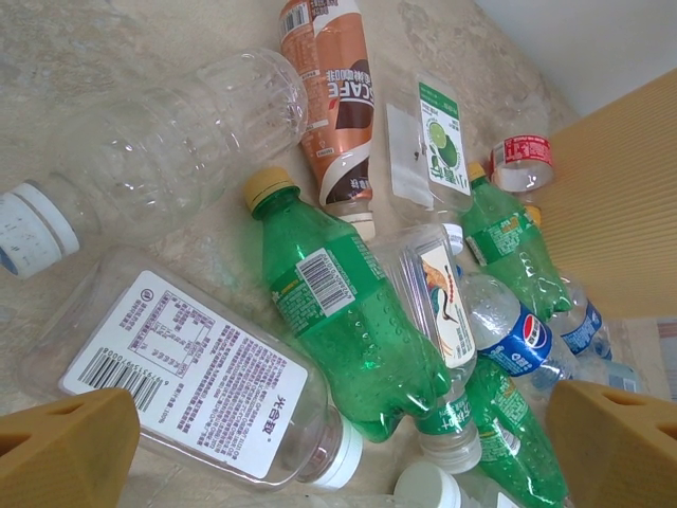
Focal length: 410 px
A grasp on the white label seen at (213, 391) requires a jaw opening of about 53 millimetres.
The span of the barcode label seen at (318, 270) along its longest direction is 31 millimetres.
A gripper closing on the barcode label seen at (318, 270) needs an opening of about 16 millimetres.
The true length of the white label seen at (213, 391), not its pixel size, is 91 millimetres.
